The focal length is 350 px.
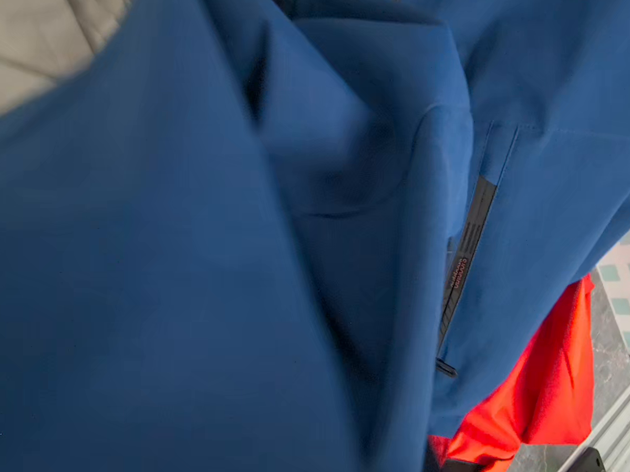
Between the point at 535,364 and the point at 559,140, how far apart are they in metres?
0.275

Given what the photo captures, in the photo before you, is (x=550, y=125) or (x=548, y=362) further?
(x=548, y=362)

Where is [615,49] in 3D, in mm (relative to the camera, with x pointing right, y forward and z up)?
(165, 170, 96)

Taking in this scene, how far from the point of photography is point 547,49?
0.171 meters

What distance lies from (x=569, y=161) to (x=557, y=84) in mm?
42

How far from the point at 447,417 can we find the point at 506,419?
0.651ft

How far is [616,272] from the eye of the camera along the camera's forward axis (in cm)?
55.8

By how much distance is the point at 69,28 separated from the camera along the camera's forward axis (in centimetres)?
33.8

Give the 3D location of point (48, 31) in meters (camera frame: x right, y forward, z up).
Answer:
(-0.225, 0.333, 0.165)

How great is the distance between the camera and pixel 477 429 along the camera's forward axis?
358 mm

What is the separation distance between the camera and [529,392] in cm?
36.2

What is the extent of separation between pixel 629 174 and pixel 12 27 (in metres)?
0.472

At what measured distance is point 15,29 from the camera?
0.326 metres

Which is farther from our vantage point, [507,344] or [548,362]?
[548,362]

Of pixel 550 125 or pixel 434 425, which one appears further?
pixel 434 425

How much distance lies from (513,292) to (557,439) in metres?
0.300

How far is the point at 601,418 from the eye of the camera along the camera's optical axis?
494 mm

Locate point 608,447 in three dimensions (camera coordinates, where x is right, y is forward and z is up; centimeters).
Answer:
(44.7, 48.6, -30.2)

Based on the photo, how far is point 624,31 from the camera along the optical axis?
0.553 ft

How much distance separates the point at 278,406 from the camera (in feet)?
0.268

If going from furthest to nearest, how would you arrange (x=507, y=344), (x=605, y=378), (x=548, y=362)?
(x=605, y=378), (x=548, y=362), (x=507, y=344)

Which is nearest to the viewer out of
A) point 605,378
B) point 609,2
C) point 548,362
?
point 609,2

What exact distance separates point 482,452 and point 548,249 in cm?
27.1
